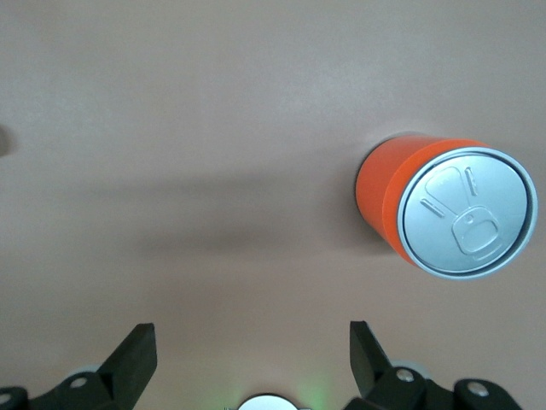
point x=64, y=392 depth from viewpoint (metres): 0.100
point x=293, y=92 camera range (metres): 0.556
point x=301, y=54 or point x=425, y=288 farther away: point x=425, y=288
